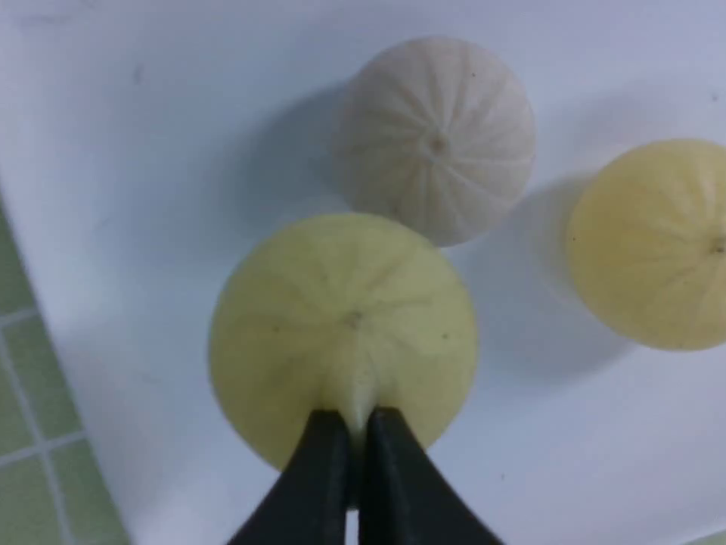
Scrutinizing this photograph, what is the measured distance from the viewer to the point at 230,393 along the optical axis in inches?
4.91

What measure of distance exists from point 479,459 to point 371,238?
0.334 ft

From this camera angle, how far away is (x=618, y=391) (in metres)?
0.204

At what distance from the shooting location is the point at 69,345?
17.9 cm

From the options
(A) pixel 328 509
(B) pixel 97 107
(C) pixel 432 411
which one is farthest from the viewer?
(B) pixel 97 107

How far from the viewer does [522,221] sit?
19.8cm

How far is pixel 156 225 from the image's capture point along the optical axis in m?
0.190

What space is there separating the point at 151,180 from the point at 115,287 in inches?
1.24

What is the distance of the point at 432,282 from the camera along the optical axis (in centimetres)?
12.7

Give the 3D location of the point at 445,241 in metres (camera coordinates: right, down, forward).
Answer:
(0.020, -0.007, 0.167)

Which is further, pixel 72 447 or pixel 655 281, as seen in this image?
pixel 72 447

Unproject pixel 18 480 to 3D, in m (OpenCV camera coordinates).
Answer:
(-0.102, 0.062, 0.197)

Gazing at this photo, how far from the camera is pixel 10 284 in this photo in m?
0.194

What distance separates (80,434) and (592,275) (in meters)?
0.150

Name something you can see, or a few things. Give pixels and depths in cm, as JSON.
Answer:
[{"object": "pale yellow bun", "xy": [304, 303], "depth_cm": 11.7}]

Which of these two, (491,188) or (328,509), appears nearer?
(328,509)

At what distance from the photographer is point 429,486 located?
0.089 metres

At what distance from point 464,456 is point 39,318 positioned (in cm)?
13.1
